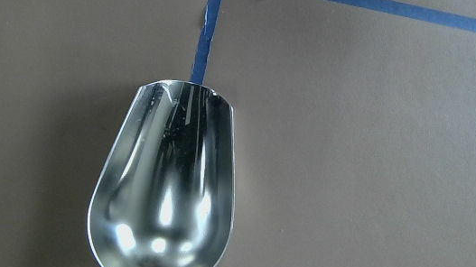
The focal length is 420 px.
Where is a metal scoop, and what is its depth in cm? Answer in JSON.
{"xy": [162, 207], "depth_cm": 29.9}
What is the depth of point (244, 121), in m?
0.324
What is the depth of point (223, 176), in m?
0.305
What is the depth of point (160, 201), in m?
0.299
